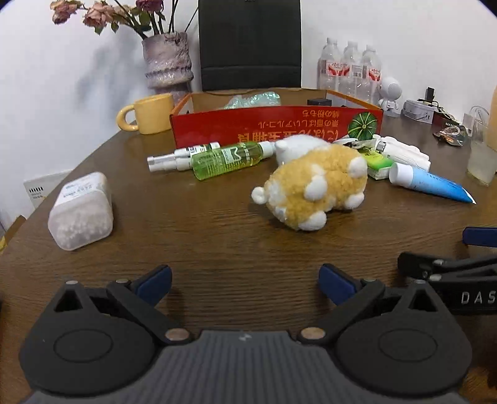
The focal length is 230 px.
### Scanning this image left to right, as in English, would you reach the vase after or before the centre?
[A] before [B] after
A

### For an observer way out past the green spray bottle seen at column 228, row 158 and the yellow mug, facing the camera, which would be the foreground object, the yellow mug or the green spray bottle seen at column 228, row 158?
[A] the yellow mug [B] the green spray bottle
A

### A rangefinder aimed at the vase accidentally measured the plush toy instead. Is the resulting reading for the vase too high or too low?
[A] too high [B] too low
B

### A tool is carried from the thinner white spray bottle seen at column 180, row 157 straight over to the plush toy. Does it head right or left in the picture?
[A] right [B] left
A

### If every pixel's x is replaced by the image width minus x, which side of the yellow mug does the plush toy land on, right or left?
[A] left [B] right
A

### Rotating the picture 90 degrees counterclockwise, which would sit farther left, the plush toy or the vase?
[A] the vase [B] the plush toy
A

